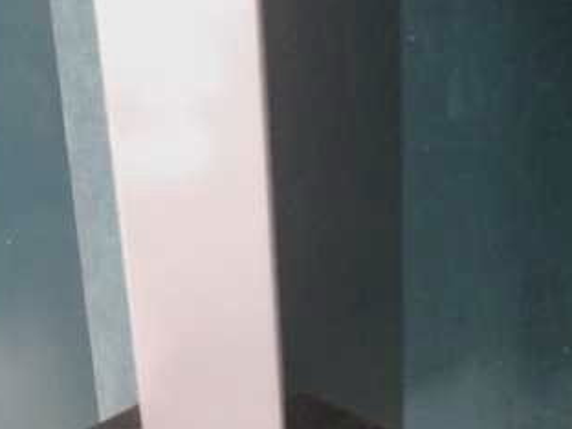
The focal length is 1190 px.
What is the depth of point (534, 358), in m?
0.168
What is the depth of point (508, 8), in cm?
14.8
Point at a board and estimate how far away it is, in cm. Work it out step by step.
Position in the image: (186, 182)
Edge pixels: (130, 339), (276, 331)
Size in pixels = sqrt((276 - 130)**2 + (339 - 331)**2) = 146 px
Real size ~ 1.5 cm
Distance = focal length * real size / size in pixels = 1190 * 1.5 / 146 = 12.2 cm
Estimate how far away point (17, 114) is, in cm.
15.6
